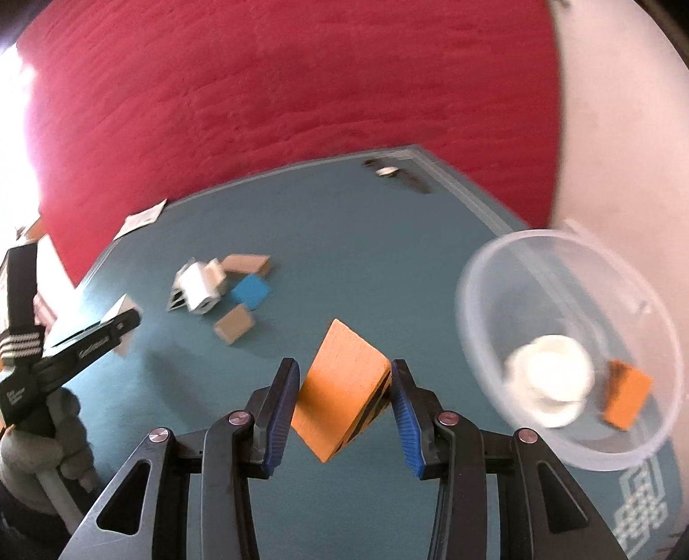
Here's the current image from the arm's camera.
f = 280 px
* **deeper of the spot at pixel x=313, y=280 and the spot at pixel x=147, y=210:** the spot at pixel x=147, y=210
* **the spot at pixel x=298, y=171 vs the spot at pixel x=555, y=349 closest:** the spot at pixel x=555, y=349
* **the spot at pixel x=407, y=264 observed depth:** 26.6 centimetres
